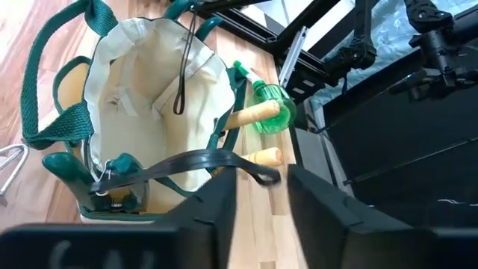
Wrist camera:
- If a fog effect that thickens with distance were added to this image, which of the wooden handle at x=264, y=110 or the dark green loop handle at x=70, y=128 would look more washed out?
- The wooden handle
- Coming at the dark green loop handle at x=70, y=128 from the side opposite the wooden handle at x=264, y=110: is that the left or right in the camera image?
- Left
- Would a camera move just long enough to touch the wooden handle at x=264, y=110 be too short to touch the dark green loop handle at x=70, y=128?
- No
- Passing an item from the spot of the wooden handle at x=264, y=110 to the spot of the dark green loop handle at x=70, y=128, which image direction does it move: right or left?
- Left
